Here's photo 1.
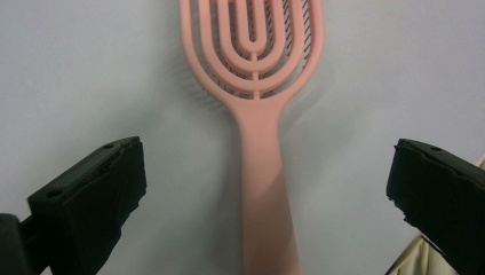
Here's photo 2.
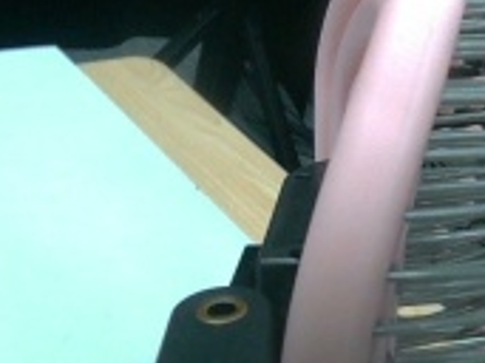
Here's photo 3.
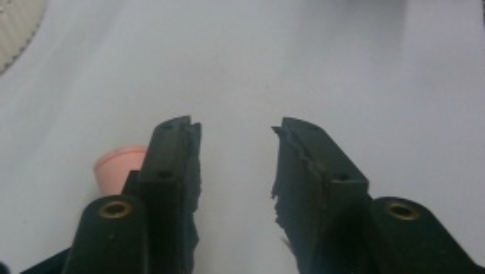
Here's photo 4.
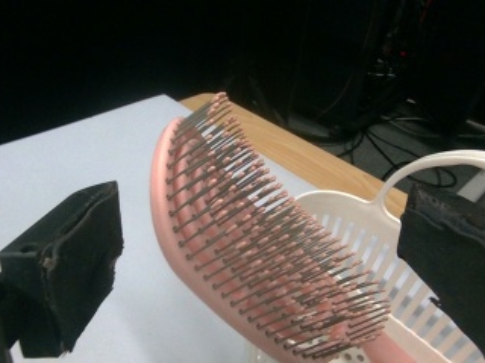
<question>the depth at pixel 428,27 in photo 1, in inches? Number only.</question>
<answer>6.7</answer>
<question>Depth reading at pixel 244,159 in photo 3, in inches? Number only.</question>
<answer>8.4</answer>
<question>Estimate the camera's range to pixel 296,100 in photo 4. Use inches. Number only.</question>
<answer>58.5</answer>
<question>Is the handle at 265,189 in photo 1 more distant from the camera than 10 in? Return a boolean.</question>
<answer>False</answer>
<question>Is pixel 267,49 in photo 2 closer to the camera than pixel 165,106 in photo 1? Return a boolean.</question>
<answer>False</answer>
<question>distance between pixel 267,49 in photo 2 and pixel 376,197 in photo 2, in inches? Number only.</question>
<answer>62.4</answer>
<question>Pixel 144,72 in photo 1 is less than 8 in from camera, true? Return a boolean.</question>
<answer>True</answer>
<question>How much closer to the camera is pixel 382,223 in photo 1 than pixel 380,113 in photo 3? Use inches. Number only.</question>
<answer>3.1</answer>
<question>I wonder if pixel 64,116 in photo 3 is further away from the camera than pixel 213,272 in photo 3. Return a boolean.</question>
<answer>True</answer>
